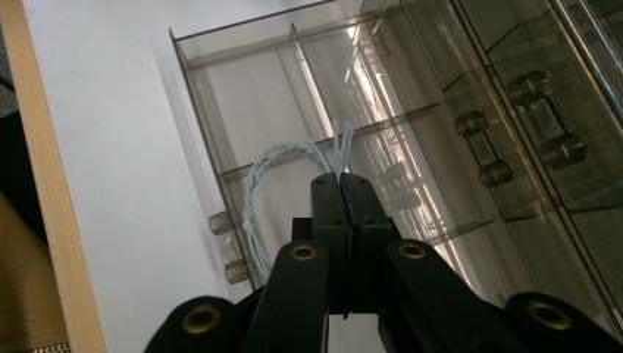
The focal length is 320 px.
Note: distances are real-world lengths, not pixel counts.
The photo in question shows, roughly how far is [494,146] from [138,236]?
181 mm

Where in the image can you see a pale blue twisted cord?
[275,156]

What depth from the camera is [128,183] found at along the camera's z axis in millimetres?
172

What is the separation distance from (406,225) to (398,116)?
68 mm

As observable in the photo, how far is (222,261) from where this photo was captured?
171mm

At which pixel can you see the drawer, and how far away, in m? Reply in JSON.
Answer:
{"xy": [243, 103], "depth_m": 0.189}

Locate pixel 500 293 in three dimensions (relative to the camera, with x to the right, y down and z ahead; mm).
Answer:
(104, 64, 173)

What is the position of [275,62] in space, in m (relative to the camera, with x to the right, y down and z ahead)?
(-0.022, -0.071, 0.198)

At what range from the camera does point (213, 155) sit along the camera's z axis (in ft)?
0.594

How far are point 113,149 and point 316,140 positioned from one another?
4.47 inches

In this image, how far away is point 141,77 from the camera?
185 mm

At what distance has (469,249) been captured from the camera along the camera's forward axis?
0.610 feet

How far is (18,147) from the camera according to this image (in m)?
0.271

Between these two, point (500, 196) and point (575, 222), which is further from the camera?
point (500, 196)

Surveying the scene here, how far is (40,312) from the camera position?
19.6cm

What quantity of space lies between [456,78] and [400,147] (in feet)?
0.177

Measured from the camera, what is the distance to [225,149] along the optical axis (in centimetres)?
18.3

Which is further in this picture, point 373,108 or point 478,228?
point 373,108

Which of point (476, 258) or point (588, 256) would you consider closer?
point (588, 256)
